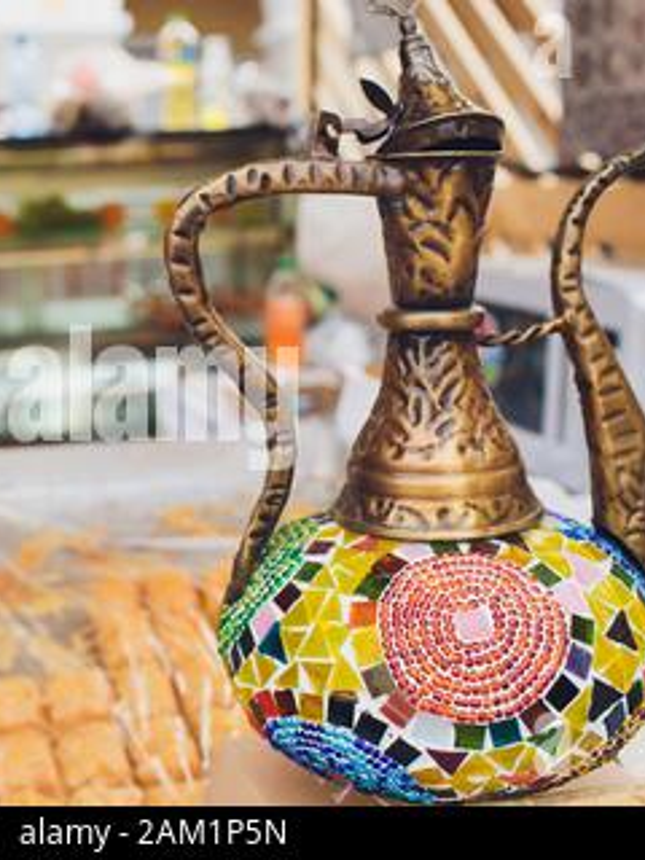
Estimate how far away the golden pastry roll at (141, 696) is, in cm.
131.4
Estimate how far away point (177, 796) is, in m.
1.169
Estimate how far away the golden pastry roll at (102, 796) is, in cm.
116.9
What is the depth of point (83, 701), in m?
1.330
